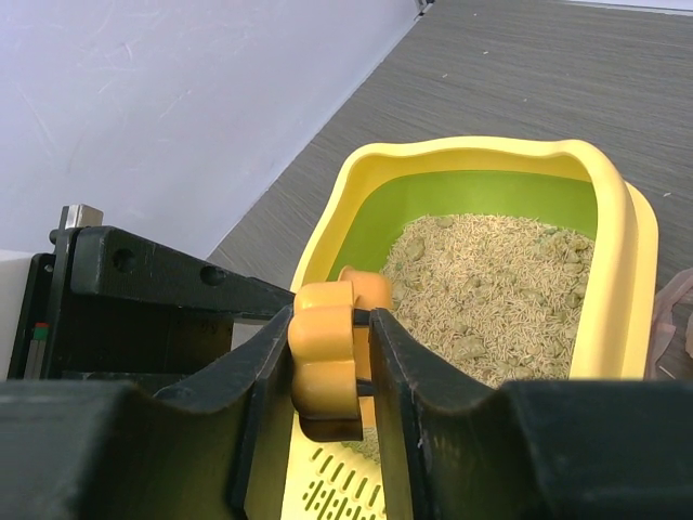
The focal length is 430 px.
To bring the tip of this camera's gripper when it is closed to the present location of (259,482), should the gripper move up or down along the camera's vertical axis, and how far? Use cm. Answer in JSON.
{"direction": "down", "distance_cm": 1.9}

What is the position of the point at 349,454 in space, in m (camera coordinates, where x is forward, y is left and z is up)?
(0.351, -0.007, -0.157)

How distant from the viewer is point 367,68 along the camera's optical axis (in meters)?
0.728

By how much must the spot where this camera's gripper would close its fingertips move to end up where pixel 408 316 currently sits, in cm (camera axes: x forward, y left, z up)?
(29.5, -7.3, -3.6)

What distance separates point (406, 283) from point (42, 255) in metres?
0.370

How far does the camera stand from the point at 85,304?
0.437ft

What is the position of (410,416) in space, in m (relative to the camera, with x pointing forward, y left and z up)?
(0.066, -0.011, -0.024)

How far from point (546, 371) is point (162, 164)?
572mm

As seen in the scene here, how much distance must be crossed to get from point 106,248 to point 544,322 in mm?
356

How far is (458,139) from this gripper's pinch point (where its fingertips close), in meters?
0.258

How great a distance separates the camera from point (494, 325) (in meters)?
0.391

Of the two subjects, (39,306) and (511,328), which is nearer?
(39,306)

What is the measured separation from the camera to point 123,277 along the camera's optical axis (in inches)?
5.24

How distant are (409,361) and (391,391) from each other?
0.47 inches

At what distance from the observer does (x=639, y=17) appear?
1.629 ft

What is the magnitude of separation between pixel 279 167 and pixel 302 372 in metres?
0.652

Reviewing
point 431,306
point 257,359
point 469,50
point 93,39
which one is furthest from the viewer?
point 469,50

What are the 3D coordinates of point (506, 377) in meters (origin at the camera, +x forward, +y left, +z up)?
(0.374, -0.146, -0.100)

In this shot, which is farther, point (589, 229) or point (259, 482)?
point (589, 229)

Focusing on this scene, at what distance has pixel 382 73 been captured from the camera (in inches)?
26.83

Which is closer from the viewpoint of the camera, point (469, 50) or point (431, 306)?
point (431, 306)

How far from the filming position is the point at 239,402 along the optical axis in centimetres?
7.0

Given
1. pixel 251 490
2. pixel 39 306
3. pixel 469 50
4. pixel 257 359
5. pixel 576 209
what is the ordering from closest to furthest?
pixel 251 490, pixel 257 359, pixel 39 306, pixel 576 209, pixel 469 50

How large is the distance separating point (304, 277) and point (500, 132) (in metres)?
0.319

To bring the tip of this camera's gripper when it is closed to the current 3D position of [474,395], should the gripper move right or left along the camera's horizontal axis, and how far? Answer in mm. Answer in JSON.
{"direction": "right", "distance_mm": 26}

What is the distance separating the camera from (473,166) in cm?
39.3

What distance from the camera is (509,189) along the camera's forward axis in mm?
410
